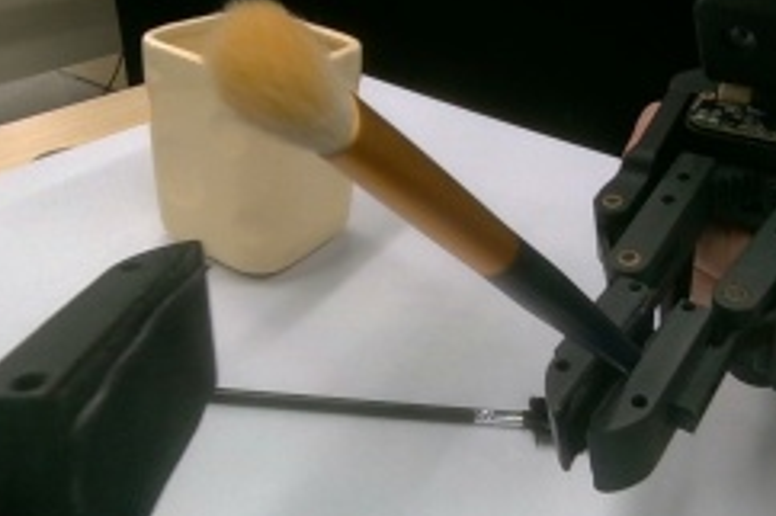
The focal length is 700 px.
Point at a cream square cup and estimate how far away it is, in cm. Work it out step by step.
Location: (254, 197)
Endpoints: (145, 64), (298, 257)
Apparent size = √((298 - 145)² + (257 - 64)²) = 246 px
Physical size ≈ 11.6 cm
Distance from the camera = focal length × physical size / apparent size = 700 × 11.6 / 246 = 33.0 cm
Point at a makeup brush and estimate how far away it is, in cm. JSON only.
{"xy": [280, 84], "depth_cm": 5.3}
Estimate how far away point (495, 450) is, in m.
0.278
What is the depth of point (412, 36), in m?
1.167
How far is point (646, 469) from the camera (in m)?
0.142
